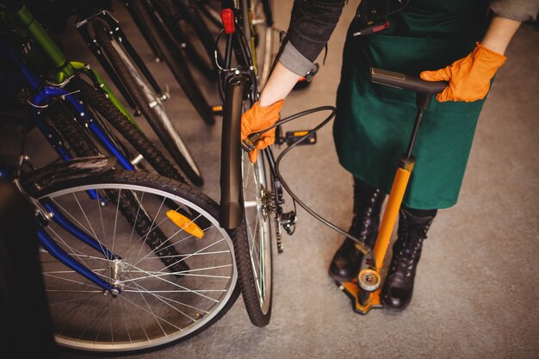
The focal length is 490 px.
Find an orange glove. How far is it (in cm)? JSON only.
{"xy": [467, 75], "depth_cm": 118.4}
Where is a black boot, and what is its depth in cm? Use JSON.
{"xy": [359, 230], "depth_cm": 188.9}
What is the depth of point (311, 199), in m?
2.221
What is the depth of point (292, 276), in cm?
190.0
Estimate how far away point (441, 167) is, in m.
1.506
